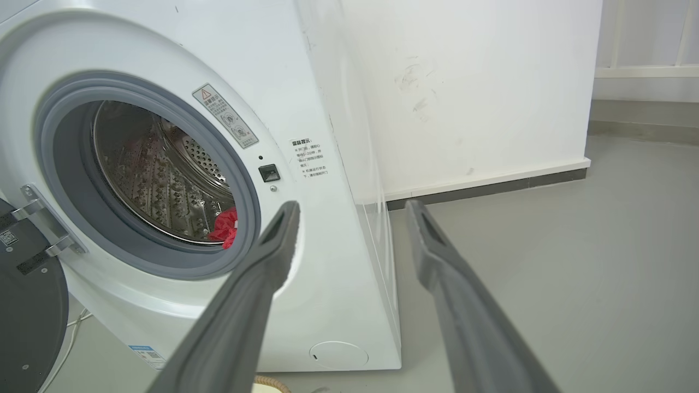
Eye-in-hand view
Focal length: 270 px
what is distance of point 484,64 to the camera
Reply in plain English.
Point 484,64 has a depth from the camera of 30.2 inches.
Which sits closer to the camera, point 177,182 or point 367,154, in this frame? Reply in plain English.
Of point 177,182 and point 367,154, the shallower in depth is point 367,154.
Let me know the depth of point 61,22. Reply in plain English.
In this image, the depth of point 61,22 is roughly 10.5 inches.
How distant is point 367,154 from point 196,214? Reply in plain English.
A string stretched from point 196,214 to point 367,154 would measure 19.4 inches.
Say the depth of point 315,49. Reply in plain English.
The distance from the camera to point 315,49 is 10.9 inches.
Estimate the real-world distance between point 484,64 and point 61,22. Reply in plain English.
Point 61,22 lies at a distance from point 484,64 of about 34.6 inches.
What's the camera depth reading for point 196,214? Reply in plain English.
The distance from the camera to point 196,214 is 28.6 inches.
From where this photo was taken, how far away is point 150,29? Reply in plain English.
Seen from the camera, point 150,29 lies at a depth of 10.0 inches.
